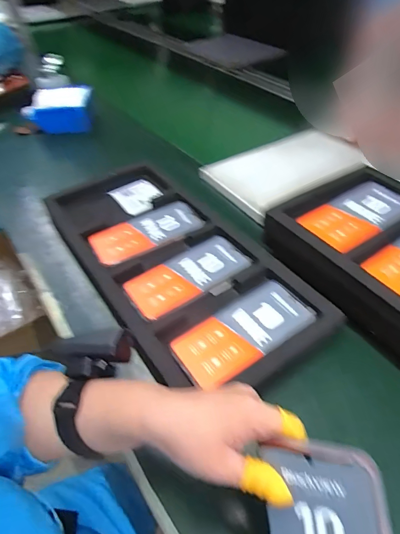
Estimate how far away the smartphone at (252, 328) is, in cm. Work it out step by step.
Edge pixels: (184, 370), (298, 298)
Actual span parallel to the image plane ≈ 16.4 cm
Apparent span = sqrt((298 - 184)^2 + (370 - 298)^2) = 135 px
Focal length ≈ 360 px
Distance = focal length * actual span / apparent span = 360 * 16.4 / 135 = 43.7 cm
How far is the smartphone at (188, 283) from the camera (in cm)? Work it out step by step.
Edge pixels: (133, 305), (238, 249)
Actual span parallel to the image plane ≈ 16.8 cm
Apparent span = sqrt((238 - 133)^2 + (305 - 249)^2) = 119 px
Distance = focal length * actual span / apparent span = 360 * 16.8 / 119 = 50.8 cm
